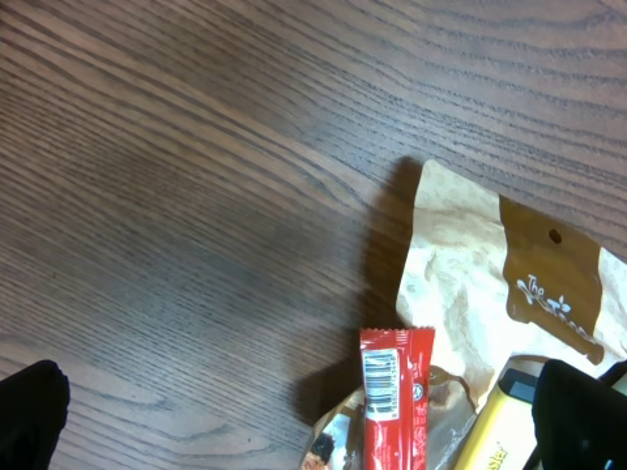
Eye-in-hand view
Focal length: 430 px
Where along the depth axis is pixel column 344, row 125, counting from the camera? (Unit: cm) 21.1 cm
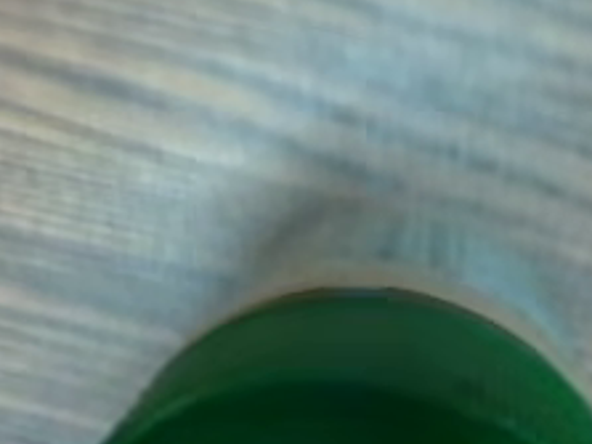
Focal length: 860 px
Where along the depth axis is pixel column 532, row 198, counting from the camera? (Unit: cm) 17.4 cm
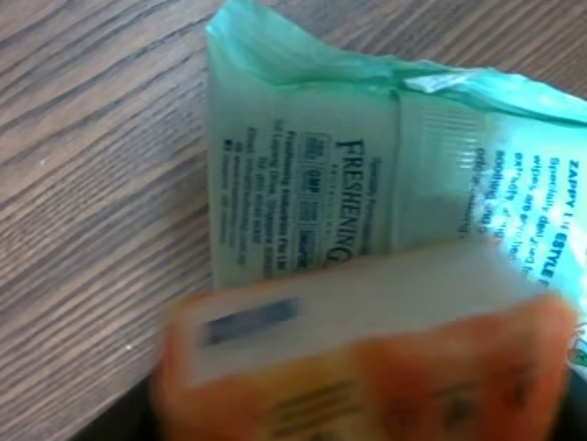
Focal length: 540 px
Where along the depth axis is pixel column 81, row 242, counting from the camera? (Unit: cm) 19.4 cm
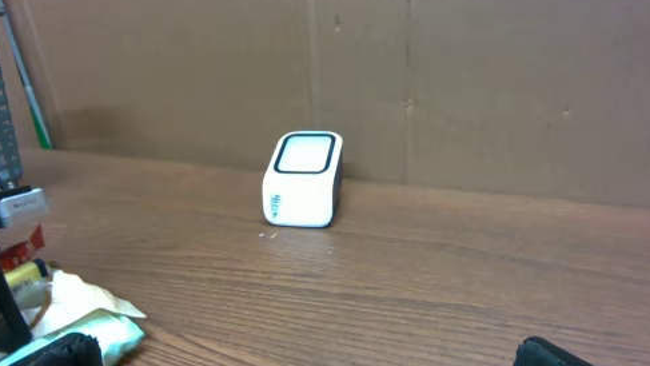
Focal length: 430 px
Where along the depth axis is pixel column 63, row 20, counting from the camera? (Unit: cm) 81.5 cm
